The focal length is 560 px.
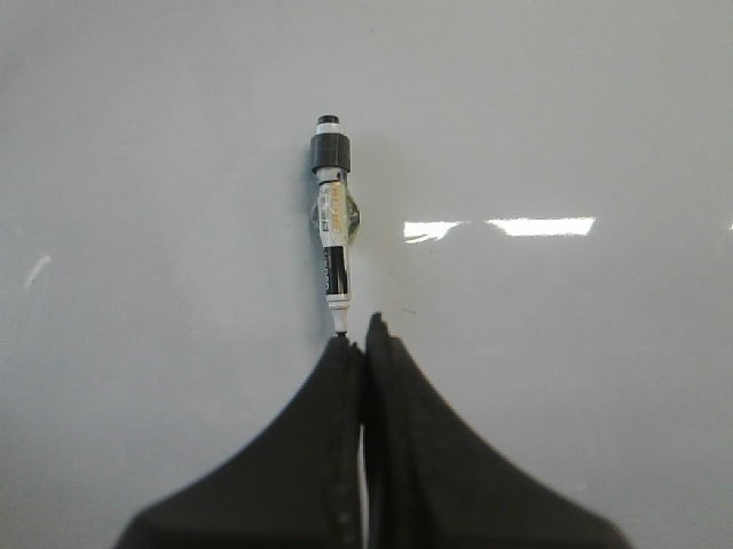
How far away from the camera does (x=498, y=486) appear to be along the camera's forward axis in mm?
65

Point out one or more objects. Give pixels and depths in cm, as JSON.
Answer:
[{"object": "black cap", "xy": [330, 153], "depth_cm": 33.6}]

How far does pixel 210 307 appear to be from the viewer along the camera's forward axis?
362 millimetres

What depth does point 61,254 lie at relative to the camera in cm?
36.7

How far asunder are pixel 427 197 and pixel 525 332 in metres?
0.107

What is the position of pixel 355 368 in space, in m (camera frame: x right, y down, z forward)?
(-0.002, 0.023, 0.106)

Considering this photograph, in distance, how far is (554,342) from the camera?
359mm

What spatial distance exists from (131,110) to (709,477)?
437 mm

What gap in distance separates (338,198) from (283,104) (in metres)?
0.081

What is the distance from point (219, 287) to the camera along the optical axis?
363 mm

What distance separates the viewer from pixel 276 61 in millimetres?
370

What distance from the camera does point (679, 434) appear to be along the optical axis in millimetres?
355

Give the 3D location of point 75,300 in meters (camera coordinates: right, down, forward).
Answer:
(-0.189, 0.033, 0.365)

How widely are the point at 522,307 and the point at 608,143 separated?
0.120m

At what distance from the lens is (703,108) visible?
367 mm
